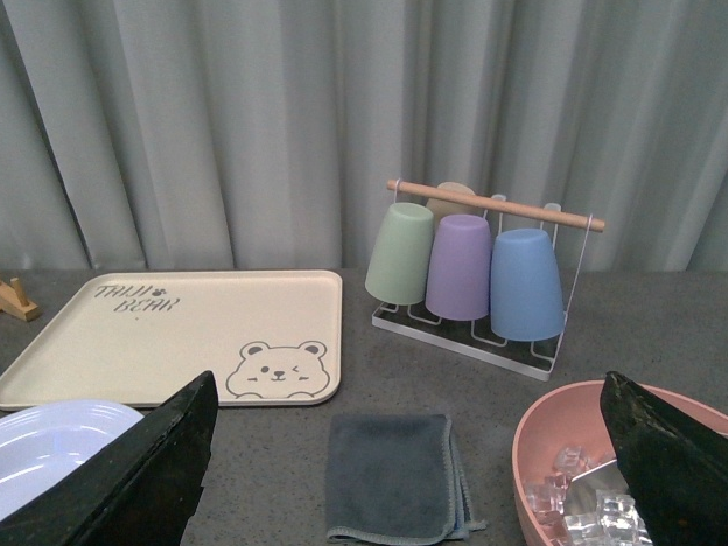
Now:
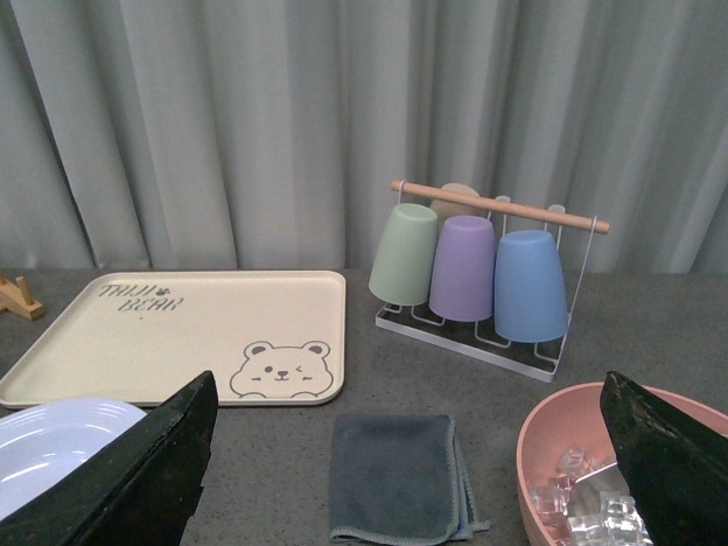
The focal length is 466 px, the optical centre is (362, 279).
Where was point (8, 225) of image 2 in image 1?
[3, 227]
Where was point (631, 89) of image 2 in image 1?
[627, 87]
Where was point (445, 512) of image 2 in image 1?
[441, 512]
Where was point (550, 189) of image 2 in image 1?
[546, 188]
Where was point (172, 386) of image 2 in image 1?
[169, 387]
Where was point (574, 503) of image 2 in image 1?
[570, 501]
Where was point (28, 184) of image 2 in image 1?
[23, 186]
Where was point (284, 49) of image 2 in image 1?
[278, 49]
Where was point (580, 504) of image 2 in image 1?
[576, 503]
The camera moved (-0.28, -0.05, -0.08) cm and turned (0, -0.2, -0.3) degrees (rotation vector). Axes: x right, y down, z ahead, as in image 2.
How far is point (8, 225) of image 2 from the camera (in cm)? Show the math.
In image 1: (3, 227)
Lens distortion: small
With the camera's turn undone = (3, 227) rotated by (0, 0.2, 0.3) degrees = (6, 225)
Disparity in x = 6 - 8 = -2 px, too small to triangulate
Depth by eye ~ 72.5 cm
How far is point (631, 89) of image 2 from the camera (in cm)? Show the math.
In image 1: (627, 87)
Lens distortion: small
With the camera's turn undone = (627, 87) rotated by (0, 0.2, 0.3) degrees = (630, 88)
Disparity in x = 630 - 631 = -1 px, too small to triangulate
Depth by eye ~ 63.8 cm
